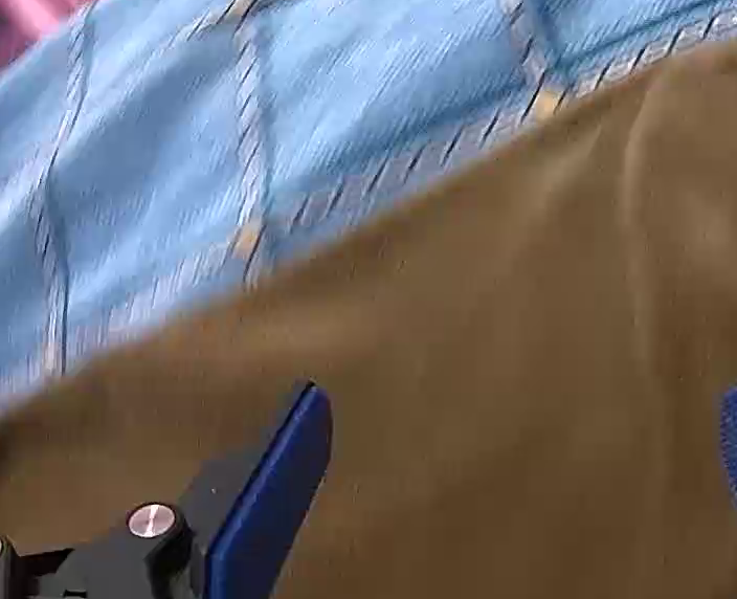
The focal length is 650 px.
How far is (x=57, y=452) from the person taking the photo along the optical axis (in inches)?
9.69

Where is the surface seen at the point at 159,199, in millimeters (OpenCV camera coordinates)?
(-100, -44, 292)

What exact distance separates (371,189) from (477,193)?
0.150ft

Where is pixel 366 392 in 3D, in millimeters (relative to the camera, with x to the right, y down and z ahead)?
(-1, 29, 203)

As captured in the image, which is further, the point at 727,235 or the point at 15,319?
the point at 15,319

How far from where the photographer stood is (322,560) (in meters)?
0.19

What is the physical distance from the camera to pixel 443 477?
0.18 m

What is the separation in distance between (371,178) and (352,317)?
6.1 cm

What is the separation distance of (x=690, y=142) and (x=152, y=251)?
227 millimetres

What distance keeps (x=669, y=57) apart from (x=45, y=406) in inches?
11.49

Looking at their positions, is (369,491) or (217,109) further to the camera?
(217,109)

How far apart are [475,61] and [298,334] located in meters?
0.13

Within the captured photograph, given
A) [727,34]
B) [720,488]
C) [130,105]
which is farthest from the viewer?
[130,105]

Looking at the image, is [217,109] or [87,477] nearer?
[87,477]

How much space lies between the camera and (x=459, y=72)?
243 millimetres

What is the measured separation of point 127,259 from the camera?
29.0 centimetres

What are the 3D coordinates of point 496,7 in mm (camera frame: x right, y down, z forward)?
(50, -121, 244)

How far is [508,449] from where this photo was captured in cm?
17.6

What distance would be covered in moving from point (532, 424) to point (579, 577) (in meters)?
0.05

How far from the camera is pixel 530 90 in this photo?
0.756 ft

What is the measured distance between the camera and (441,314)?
0.20m

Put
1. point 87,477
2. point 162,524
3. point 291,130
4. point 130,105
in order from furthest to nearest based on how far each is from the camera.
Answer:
point 130,105 > point 291,130 > point 87,477 > point 162,524

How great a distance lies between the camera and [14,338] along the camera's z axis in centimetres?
31.1
